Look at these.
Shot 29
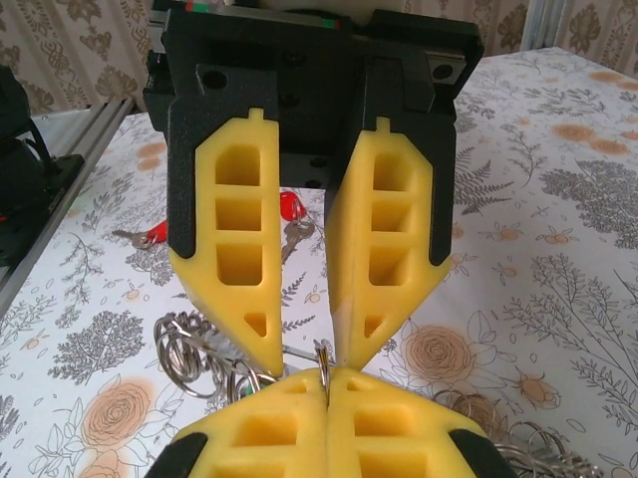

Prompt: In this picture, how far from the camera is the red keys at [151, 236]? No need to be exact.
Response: 0.35 meters

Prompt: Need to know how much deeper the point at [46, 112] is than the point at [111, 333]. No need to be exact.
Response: 0.38 meters

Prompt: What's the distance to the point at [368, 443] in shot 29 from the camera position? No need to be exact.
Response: 0.06 meters

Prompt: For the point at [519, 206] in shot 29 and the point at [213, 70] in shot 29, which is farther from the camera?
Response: the point at [519, 206] in shot 29

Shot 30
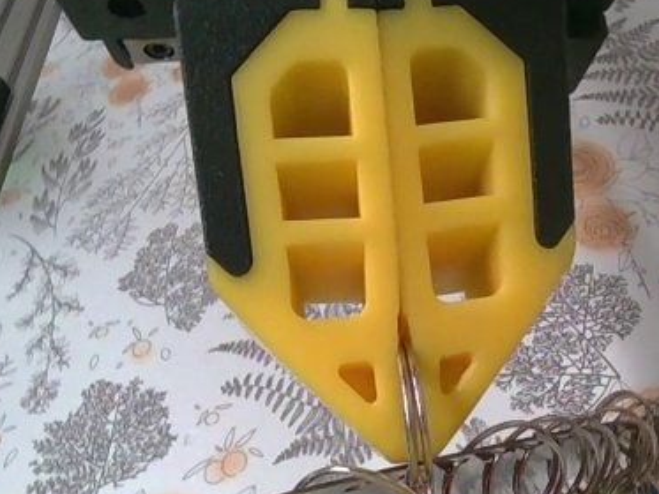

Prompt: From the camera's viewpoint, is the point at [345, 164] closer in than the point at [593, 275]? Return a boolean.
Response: true

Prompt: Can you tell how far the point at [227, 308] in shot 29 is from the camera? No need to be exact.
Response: 0.09 meters

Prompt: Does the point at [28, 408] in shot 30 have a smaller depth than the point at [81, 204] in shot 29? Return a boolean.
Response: true

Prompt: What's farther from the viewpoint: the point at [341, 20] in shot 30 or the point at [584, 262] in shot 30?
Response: the point at [584, 262] in shot 30

